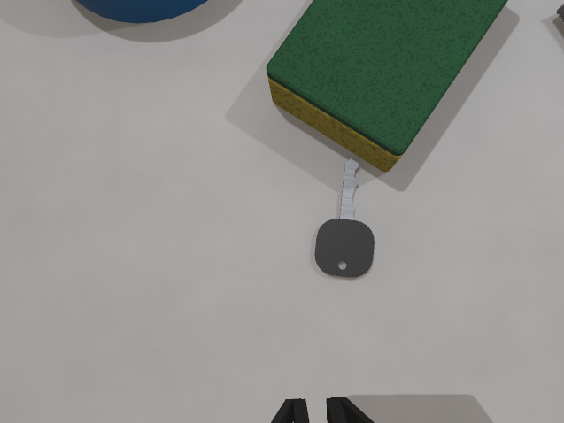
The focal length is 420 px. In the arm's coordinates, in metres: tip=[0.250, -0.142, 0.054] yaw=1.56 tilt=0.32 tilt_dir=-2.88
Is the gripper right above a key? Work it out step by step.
Key: at (345, 235)
Spot straight below the gripper: (311, 343)
Offset right in the picture ~ 0.017 m
Offset up in the picture ~ 0.047 m
Picture right, in the arm's axes = (cos(yaw), sin(yaw)) = (cos(1.56), sin(1.56)) = (0.011, 1.000)
Picture up, in the arm's axes = (-sin(yaw), cos(yaw)) = (-1.000, 0.011)
Move = offset right * picture right + offset up * picture up = 0.017 * (0.011, 1.000) + 0.047 * (-1.000, 0.011) = (-0.047, 0.018) m
Target = tip + move = (0.250, -0.142) + (-0.047, 0.018) = (0.203, -0.124) m
Distance to move = sqrt((-0.047)**2 + 0.018**2) = 0.050 m
Lined up (within 0.02 m)? 0.050 >= 0.02, so no
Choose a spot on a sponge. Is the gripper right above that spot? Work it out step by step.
Sponge: at (375, 68)
Spot straight below the gripper: (311, 343)
Offset right in the picture ~ 0.031 m
Offset up in the picture ~ 0.111 m
Picture right, in the arm's axes = (cos(yaw), sin(yaw)) = (cos(1.56), sin(1.56)) = (0.011, 1.000)
Picture up, in the arm's axes = (-sin(yaw), cos(yaw)) = (-1.000, 0.011)
Move = offset right * picture right + offset up * picture up = 0.031 * (0.011, 1.000) + 0.111 * (-1.000, 0.011) = (-0.111, 0.032) m
Target = tip + move = (0.250, -0.142) + (-0.111, 0.032) = (0.139, -0.110) m
Distance to move = sqrt((-0.111)**2 + 0.032**2) = 0.116 m
Lined up (within 0.02 m)? 0.116 >= 0.02, so no
